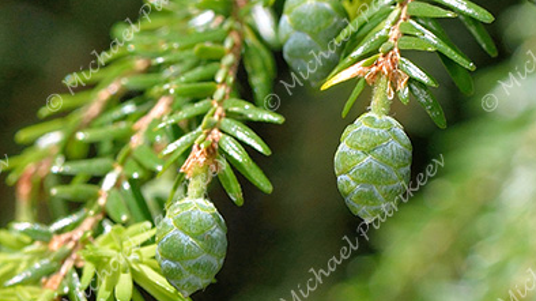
A grasp on the green pine cone at (373, 165) requires a jaw opening of about 1.1 centimeters.
Lengthwise, the green pine cone at (373, 165) comes in at around 1.5 centimeters.
